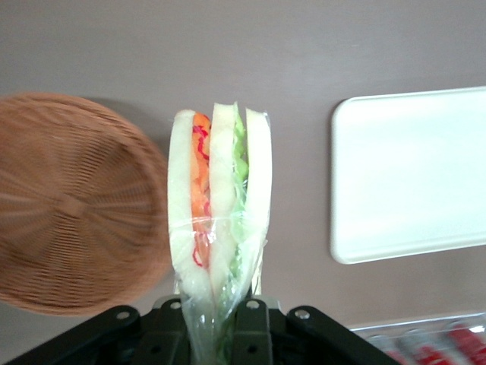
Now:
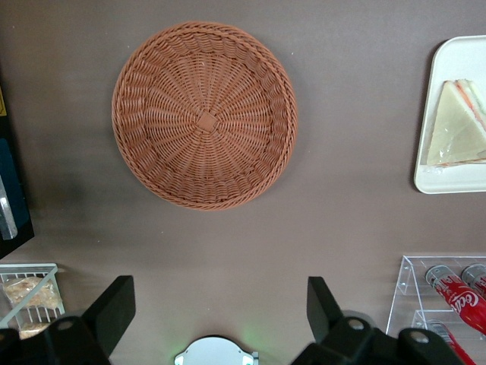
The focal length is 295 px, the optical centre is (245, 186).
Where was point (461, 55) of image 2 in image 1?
[361, 115]
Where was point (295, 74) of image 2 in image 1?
hidden
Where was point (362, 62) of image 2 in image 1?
hidden
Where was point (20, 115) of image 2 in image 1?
out of view
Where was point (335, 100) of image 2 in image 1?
hidden
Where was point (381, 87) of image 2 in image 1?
[281, 152]
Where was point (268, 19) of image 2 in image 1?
[136, 84]
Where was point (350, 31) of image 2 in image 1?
[236, 93]
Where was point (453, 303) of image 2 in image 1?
out of view
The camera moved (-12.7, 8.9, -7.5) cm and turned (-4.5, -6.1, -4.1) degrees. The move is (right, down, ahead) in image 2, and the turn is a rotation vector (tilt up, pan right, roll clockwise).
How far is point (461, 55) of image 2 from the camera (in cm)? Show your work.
Match in image 1: (361, 115)
Lens distortion: small
With the camera's turn undone = (361, 115) rotated by (4.5, 6.1, 4.1) degrees = (408, 96)
Disparity in x = 408 - 461 = -53 px
Pixels from centre = 408 - 245 = 163 px
Depth = (focal length * move right - pixels from centre * move ahead) / disparity = (295 * (-12.7) - 163 * (-7.5)) / (-53) = (-3746.5 - (-1222.5)) / (-53) = -2524 / (-53) = 47.6 cm
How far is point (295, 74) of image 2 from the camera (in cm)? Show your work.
Match in image 1: hidden, so can't triangulate
Depth by eye: about 48.8 cm
